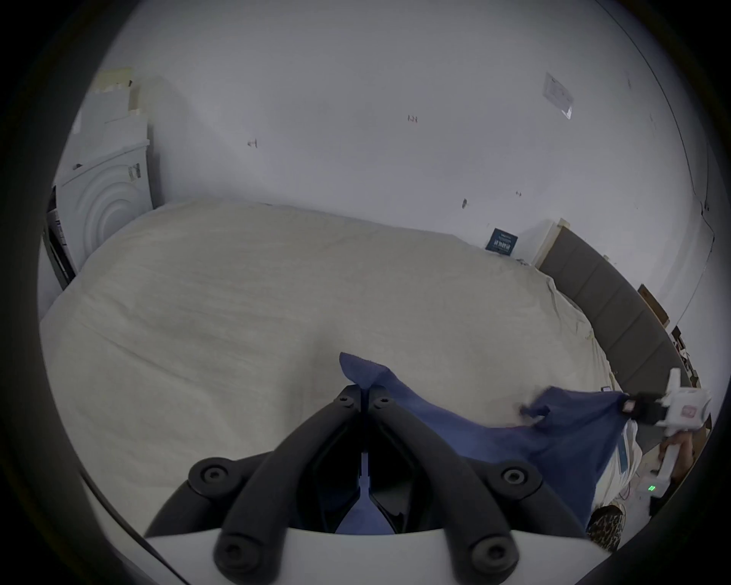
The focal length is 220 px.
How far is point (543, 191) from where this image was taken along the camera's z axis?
2.578 ft

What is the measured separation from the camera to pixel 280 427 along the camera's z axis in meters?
0.246

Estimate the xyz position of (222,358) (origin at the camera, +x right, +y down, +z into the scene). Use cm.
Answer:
(-23.6, 10.7, 29.4)

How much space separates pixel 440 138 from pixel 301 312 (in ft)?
2.792

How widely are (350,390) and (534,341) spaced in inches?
25.22

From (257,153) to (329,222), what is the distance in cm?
47.7

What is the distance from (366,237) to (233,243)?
0.432 meters

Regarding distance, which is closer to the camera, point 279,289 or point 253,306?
point 253,306

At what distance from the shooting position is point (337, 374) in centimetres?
33.0

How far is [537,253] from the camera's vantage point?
1013mm

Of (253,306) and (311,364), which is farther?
(253,306)

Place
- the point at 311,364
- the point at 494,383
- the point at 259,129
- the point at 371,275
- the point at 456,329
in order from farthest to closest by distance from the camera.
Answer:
1. the point at 259,129
2. the point at 371,275
3. the point at 456,329
4. the point at 494,383
5. the point at 311,364

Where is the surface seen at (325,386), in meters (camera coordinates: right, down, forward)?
(-0.062, 0.145, 0.310)

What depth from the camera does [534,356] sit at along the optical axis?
450 mm

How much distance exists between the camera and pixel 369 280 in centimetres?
53.7

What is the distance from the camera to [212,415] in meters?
0.225

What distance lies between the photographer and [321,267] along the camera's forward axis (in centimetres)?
53.6

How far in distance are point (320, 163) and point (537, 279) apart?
1122 millimetres

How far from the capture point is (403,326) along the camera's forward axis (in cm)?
44.3

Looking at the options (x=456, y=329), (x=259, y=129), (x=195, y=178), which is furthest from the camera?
(x=195, y=178)

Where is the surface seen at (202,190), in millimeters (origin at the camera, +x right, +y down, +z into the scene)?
(-825, -518, 803)

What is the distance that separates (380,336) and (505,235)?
3.234ft
